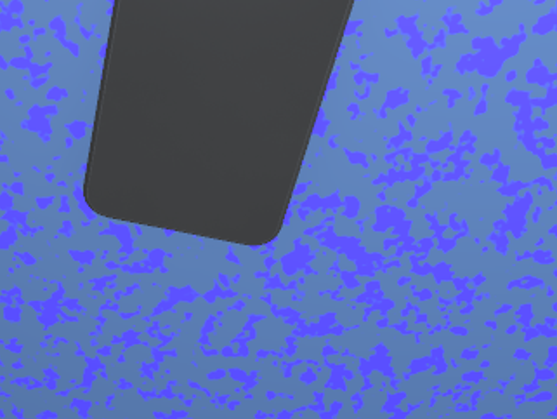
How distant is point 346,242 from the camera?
0.994 ft

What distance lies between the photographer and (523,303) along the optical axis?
1.057 feet

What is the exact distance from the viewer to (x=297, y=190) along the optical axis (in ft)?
0.953

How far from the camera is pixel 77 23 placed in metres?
0.255

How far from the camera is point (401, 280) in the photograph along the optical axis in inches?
12.33

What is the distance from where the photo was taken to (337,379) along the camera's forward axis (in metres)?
0.337
